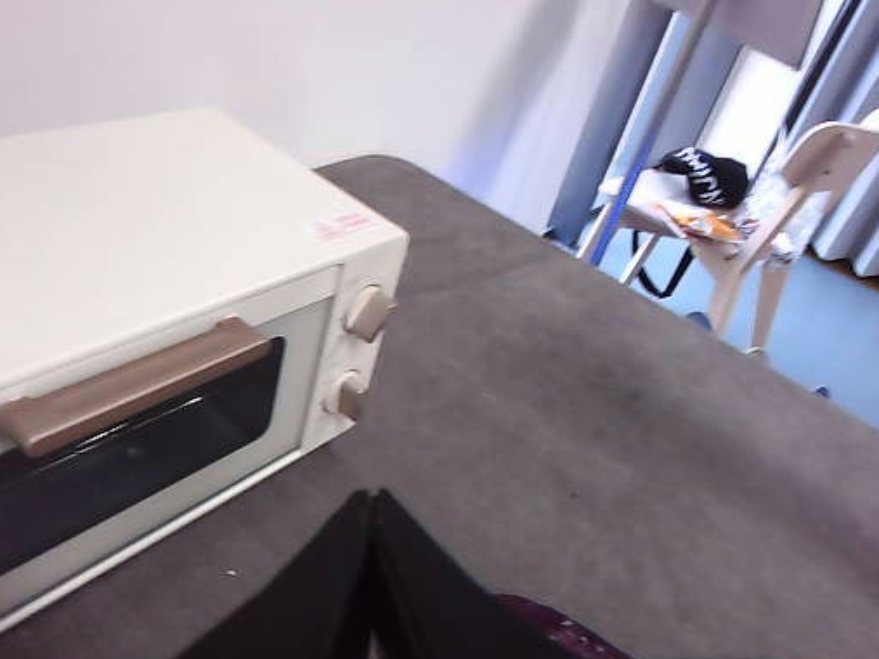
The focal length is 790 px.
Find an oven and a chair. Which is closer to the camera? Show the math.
Oven: at (82, 288), depth ≈ 39.3 cm
Chair: at (836, 151), depth ≈ 160.3 cm
Compare the depths: 39.3 < 160.3
Closer to the camera: oven
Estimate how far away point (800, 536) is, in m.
0.671
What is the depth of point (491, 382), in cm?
74.9
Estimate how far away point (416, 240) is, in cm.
93.9
